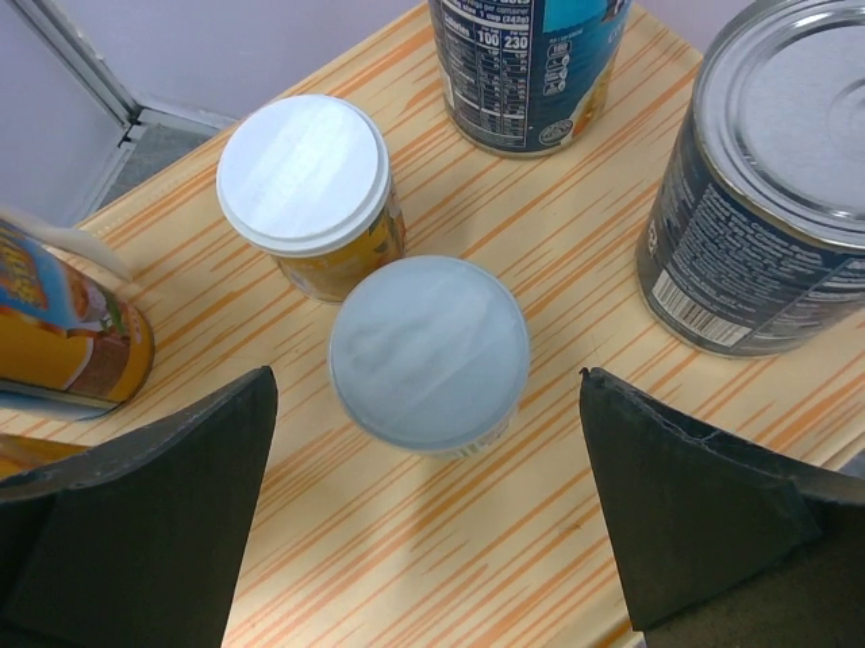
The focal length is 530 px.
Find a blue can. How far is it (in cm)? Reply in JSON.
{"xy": [527, 64], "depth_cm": 20.5}
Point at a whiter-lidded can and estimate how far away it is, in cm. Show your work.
Pixel: (430, 336)
Opposite edges: (335, 322), (525, 385)
Size in the image = √((525 − 335)² + (385 − 322)²) = 200 px
Physical size ≈ 6.8 cm
Depth = focal length × physical size ÷ size in the image = 530 × 6.8 ÷ 200 = 18.0 cm
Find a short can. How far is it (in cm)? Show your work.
Pixel: (304, 181)
Opposite edges: (250, 242), (385, 143)
Size in the image = √((385 − 250)² + (242 − 143)²) = 167 px
Physical size ≈ 6.3 cm
Depth = focal length × physical size ÷ size in the image = 530 × 6.3 ÷ 167 = 20.0 cm
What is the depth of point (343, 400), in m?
0.175
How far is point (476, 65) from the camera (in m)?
0.215
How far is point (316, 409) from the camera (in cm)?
24.2
